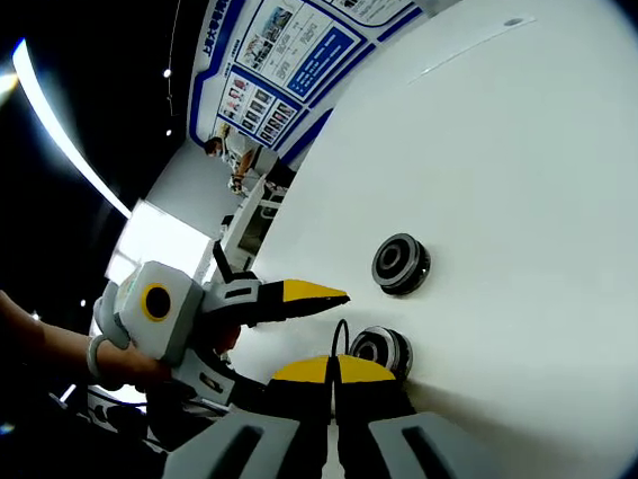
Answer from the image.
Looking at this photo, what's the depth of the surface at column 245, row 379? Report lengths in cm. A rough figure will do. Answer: approximately 14 cm
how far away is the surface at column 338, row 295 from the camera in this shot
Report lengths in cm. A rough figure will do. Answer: approximately 17 cm
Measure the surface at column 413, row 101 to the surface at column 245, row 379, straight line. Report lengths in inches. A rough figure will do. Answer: approximately 16 in
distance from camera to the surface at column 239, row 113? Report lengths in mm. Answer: approximately 2923 mm
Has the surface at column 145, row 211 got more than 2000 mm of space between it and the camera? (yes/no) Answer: yes
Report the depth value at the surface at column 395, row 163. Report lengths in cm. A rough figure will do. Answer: approximately 26 cm
